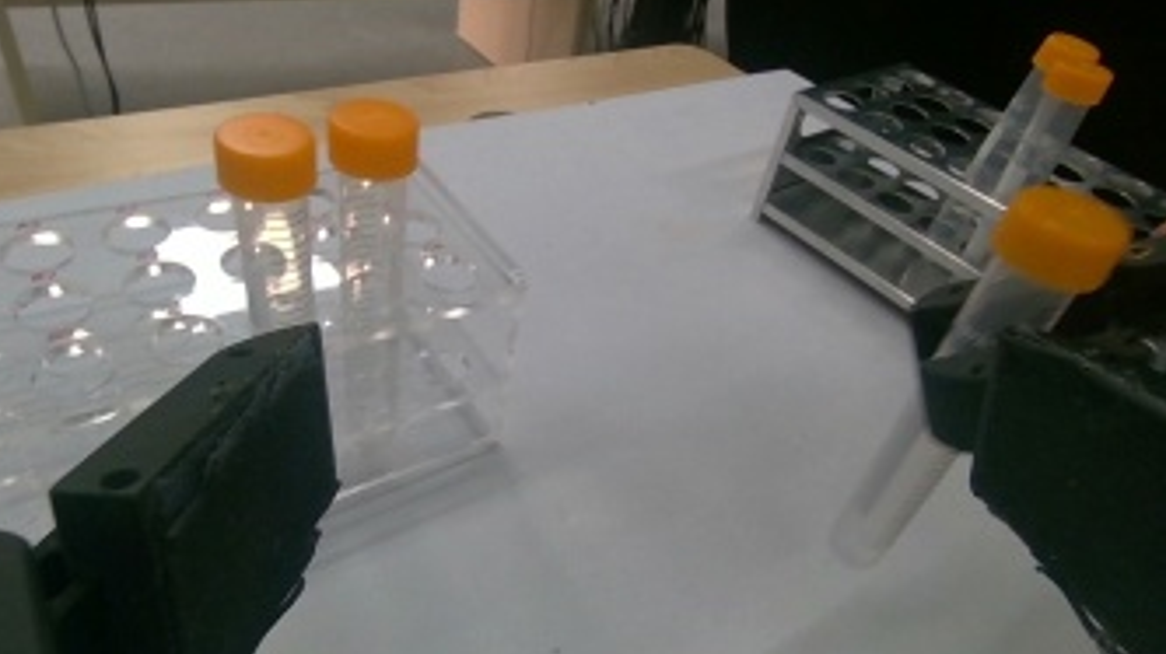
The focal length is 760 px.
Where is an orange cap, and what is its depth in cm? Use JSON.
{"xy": [260, 141], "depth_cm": 15.9}
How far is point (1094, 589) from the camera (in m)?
0.080
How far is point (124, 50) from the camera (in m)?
1.874
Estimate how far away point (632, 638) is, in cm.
22.1
